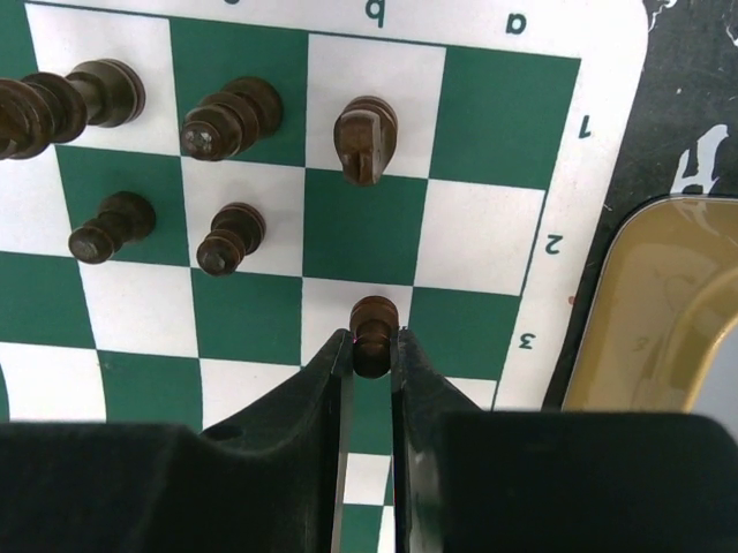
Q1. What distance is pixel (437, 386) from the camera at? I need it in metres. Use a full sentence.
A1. Seen from the camera, pixel (437, 386) lies at a depth of 0.096 m.

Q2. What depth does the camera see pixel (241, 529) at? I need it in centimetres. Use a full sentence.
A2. The z-distance from the camera to pixel (241, 529) is 5.1 cm.

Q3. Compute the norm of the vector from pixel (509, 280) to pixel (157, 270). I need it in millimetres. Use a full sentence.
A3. Measured point to point, pixel (509, 280) and pixel (157, 270) are 117 mm apart.

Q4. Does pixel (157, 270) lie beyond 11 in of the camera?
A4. No

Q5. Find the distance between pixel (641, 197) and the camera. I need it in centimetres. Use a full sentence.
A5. The z-distance from the camera to pixel (641, 197) is 15.1 cm.

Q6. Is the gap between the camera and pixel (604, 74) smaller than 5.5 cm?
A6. No

